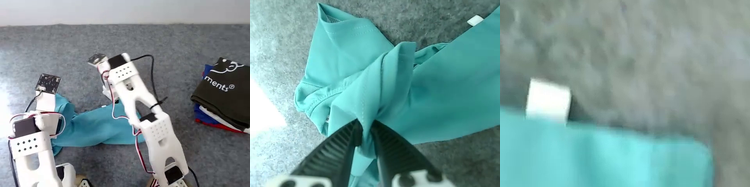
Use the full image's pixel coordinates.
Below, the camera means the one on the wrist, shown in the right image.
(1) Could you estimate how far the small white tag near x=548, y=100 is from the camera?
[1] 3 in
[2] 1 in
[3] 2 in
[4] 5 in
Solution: [4] 5 in
